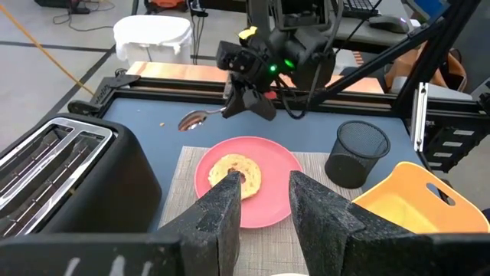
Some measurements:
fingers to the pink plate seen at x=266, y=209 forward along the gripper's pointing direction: 10.6in.
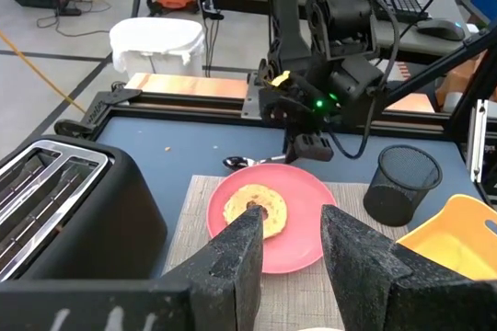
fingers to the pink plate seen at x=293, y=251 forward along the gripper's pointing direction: 10.6in.
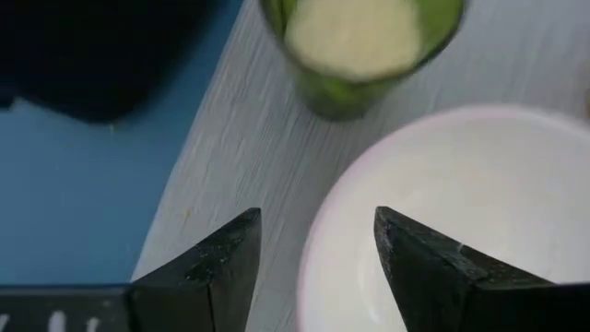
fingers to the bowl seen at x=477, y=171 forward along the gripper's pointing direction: 3.2in.
